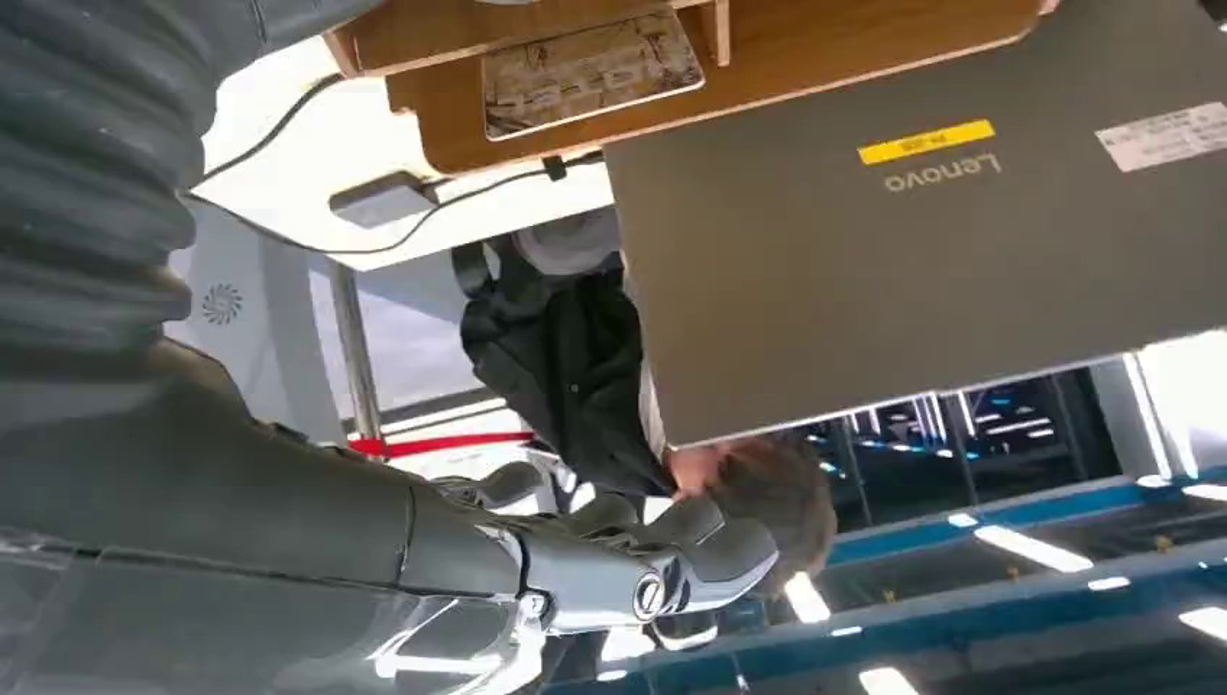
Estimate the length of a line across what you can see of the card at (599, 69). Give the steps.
True span ≈ 5.5 cm
Endpoints: (480, 101), (690, 45)
Span in pixels = √((690 − 480)² + (101 − 45)²) = 217 px
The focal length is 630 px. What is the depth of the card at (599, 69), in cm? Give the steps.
Depth = focal length × true span / span in pixels = 630 × 5.5 / 217 = 16.0 cm
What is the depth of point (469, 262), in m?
0.887
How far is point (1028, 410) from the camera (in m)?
5.513
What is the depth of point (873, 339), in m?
0.309
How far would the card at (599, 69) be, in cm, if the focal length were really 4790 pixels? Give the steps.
Depth = focal length × true span / span in pixels = 4790 × 5.5 / 217 = 121.4 cm
